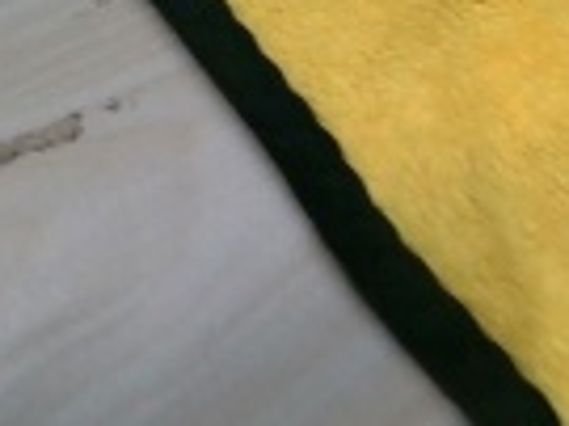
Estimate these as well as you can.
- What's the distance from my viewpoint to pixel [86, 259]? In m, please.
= 0.143
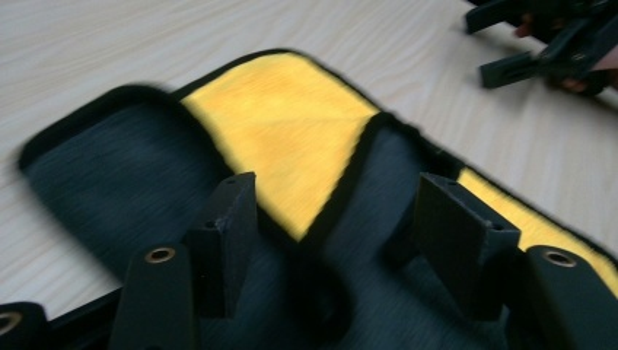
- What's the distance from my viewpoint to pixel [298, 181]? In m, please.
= 0.181
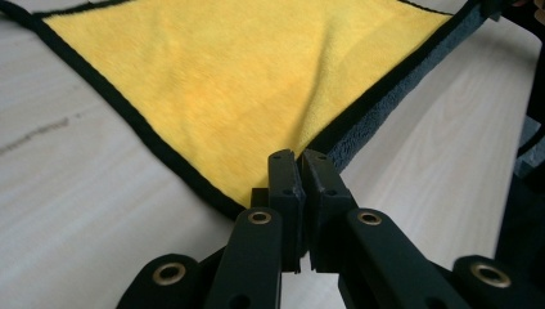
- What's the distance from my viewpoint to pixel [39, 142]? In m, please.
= 0.161
